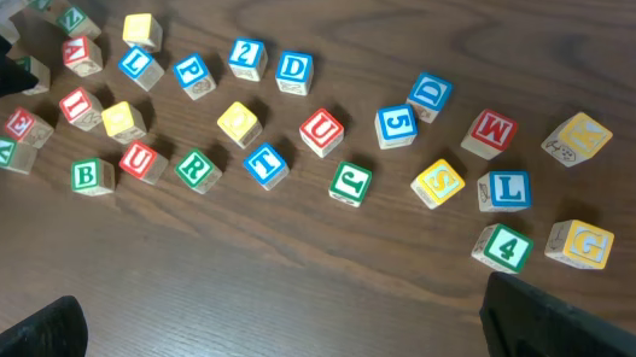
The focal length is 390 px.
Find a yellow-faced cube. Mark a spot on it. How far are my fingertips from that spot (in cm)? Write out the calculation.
Where the fingertips would meet: pixel (270, 317), depth ≈ 9.5 cm
Yellow-faced cube: pixel (439, 182), depth ≈ 33.2 cm
Forward = object depth − fingertip depth = 33.2 − 9.5 = 23.7 cm
Right of the fingertips ≈ 14.4 cm
Down from the fingertips ≈ -2.7 cm
Straight-line distance = √(forward² + right² + down²) = √(23.7² + 14.4² + (-2.7)²) = 27.9 cm
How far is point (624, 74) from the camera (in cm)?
35.5
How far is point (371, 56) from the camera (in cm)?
40.0
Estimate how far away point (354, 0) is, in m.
0.418
